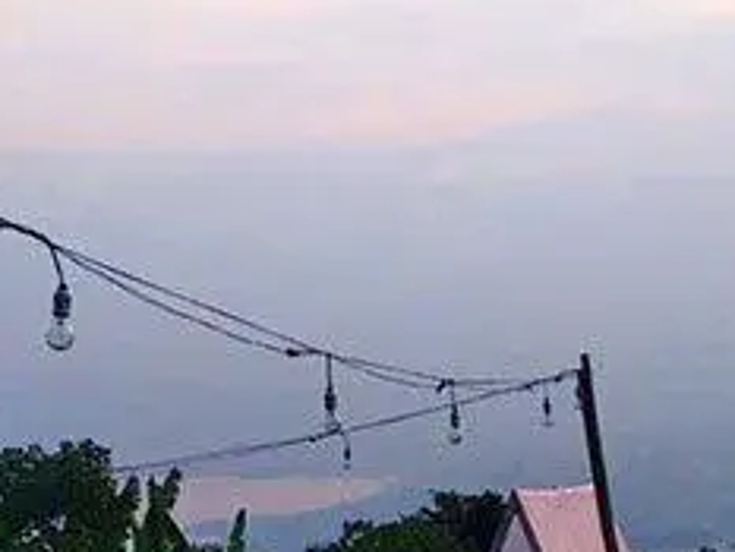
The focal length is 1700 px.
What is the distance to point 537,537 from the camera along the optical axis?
8.16 meters

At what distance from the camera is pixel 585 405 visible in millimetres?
8061

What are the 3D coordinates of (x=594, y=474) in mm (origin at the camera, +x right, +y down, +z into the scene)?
(1077, 944, 8051)

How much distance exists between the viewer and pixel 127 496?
589 inches

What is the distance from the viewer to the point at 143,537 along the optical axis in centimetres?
1435

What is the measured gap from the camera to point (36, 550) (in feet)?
48.3

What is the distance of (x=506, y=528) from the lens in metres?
8.35

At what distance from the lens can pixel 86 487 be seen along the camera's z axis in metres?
15.1

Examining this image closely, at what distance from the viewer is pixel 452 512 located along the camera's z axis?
590 inches

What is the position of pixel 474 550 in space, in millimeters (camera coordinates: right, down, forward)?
(926, 2375, 14626)

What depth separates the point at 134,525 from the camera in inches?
583
